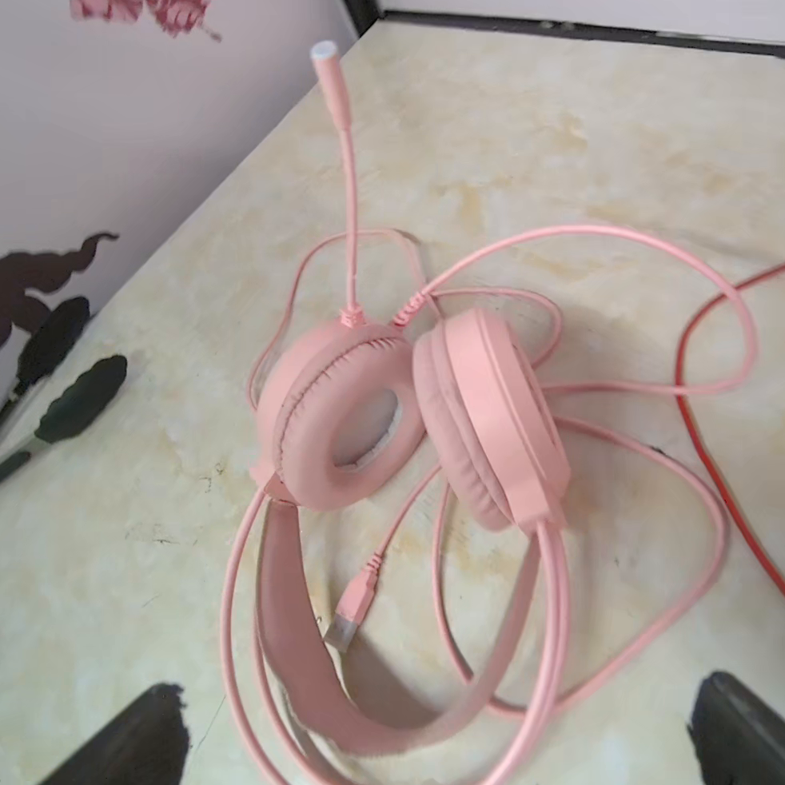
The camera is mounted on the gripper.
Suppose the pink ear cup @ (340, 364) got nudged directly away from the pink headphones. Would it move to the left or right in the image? left
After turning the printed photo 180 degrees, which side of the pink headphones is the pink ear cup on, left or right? right
